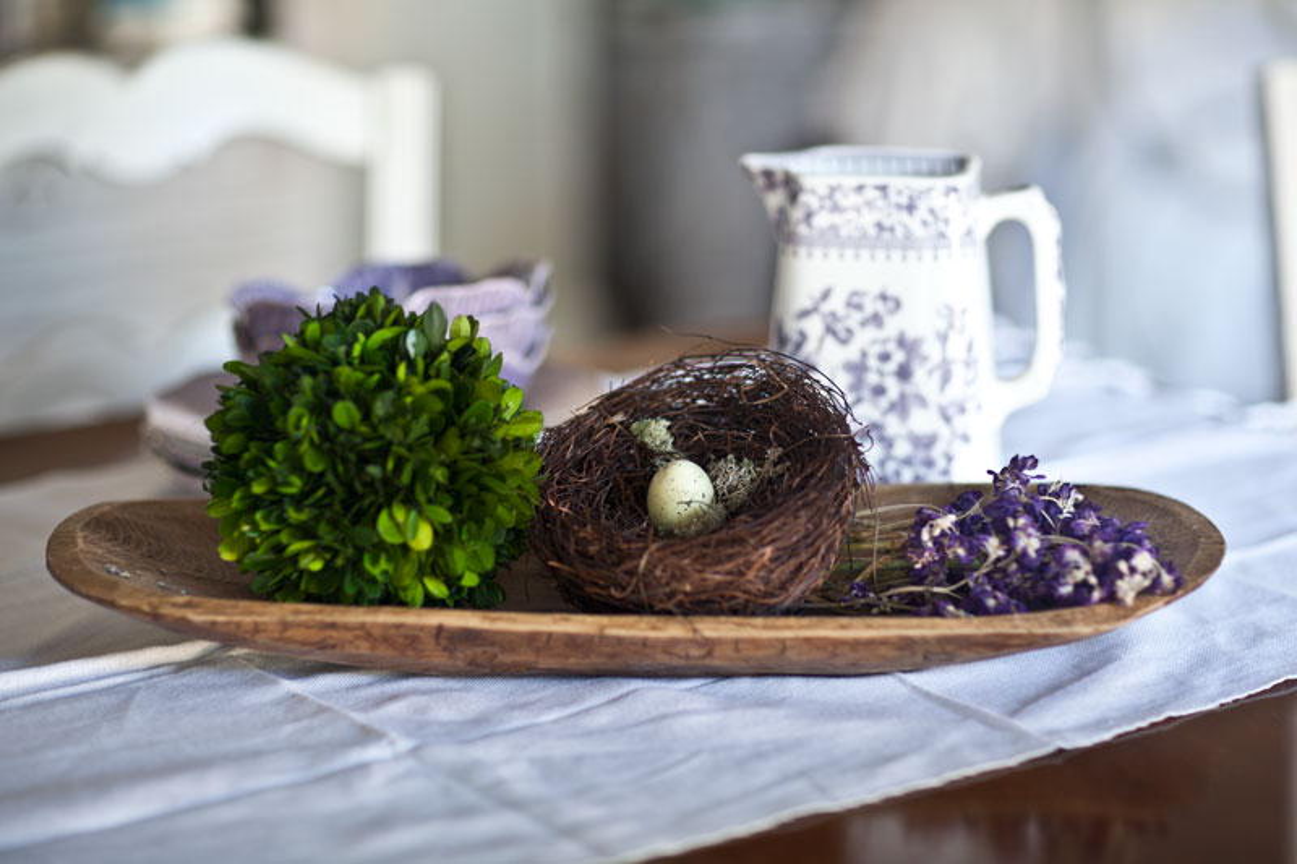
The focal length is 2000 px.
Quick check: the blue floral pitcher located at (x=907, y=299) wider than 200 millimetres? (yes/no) No
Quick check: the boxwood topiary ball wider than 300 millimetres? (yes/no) No
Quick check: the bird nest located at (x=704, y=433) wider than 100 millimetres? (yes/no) Yes
